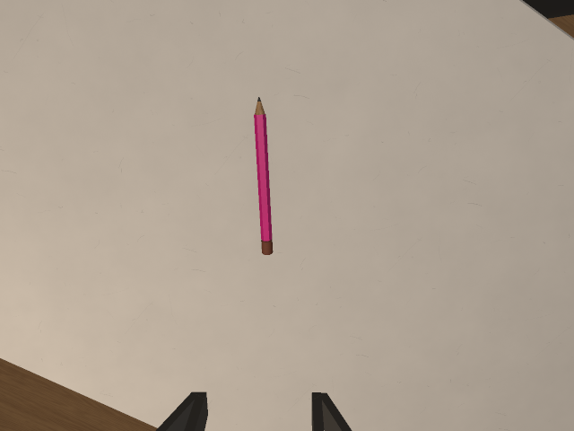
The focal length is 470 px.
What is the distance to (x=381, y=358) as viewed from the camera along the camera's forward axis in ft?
1.575

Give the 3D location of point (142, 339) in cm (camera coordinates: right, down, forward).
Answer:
(-14.3, 12.2, 47.0)

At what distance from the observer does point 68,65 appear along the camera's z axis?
390 mm

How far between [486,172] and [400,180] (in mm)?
77

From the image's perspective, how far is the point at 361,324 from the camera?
1.534 ft

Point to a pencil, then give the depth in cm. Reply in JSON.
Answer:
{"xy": [263, 178], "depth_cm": 41.1}

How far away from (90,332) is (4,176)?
0.542ft

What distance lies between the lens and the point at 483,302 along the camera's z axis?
1.515ft

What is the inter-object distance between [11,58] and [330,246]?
31.1cm

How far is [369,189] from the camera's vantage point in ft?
1.395

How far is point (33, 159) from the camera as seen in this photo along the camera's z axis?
413 mm

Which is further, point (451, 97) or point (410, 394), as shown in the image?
point (410, 394)

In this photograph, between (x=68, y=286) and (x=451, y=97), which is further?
(x=68, y=286)

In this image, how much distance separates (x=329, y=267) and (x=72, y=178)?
0.802 feet

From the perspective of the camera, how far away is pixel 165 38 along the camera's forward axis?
1.260 ft

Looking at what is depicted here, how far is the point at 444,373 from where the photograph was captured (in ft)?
1.596

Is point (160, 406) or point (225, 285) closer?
point (225, 285)

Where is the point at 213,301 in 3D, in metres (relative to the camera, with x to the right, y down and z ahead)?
(-0.070, 0.082, 0.457)
